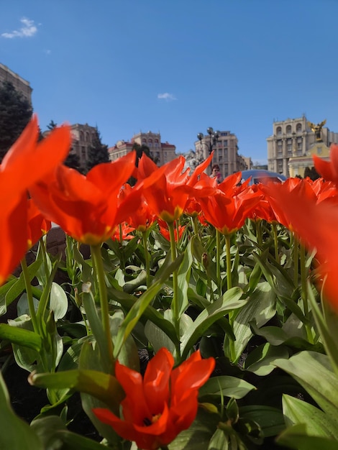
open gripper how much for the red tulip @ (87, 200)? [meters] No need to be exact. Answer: 0.10 m
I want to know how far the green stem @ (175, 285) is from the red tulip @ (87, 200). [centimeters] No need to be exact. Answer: 14 cm
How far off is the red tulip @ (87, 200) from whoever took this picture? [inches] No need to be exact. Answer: 19 in
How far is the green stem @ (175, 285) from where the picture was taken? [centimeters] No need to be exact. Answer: 54 cm
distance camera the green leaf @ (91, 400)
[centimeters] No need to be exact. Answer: 50 cm
